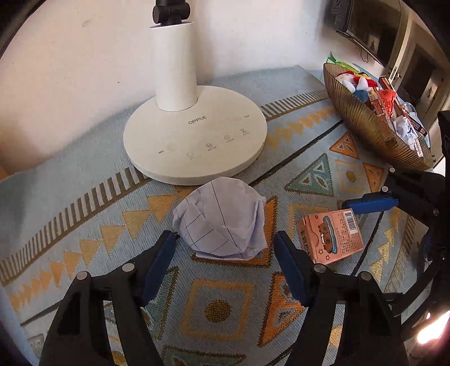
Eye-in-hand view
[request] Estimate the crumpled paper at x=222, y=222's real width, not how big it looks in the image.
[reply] Looks like 6.4 centimeters.
